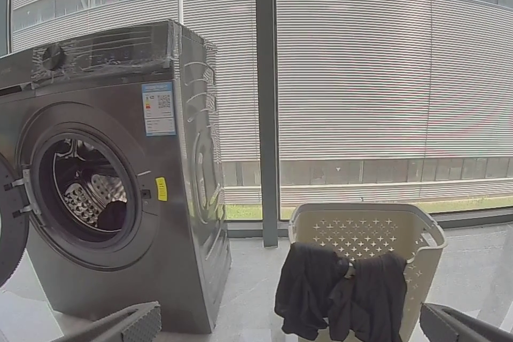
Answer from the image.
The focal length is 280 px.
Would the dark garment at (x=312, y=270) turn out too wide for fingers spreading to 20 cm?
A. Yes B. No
B. No
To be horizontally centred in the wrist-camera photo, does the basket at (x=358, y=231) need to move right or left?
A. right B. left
B. left
